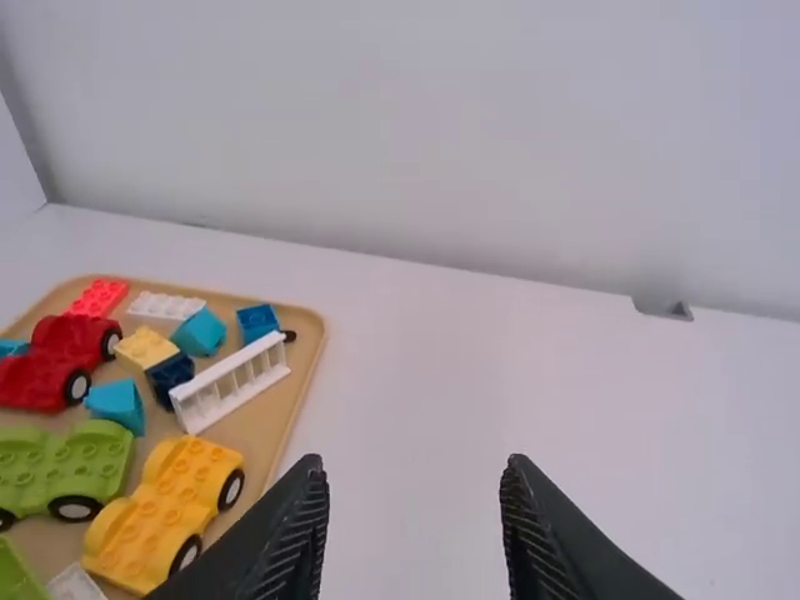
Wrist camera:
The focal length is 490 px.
From the end effector fingertips to the green wheeled block at (78,465) it is 12.7 in.
Using the gripper's own axes, the move from the fingertips to the yellow wheeled block at (163,510) is 6.1 in left, 6.9 in down and 5.7 in forward.
To reach the wooden tray at (269,418), the hand has to go left.
Along the tool axis, the wooden tray at (269,418) sits beyond the tool tip by 9.4 in.
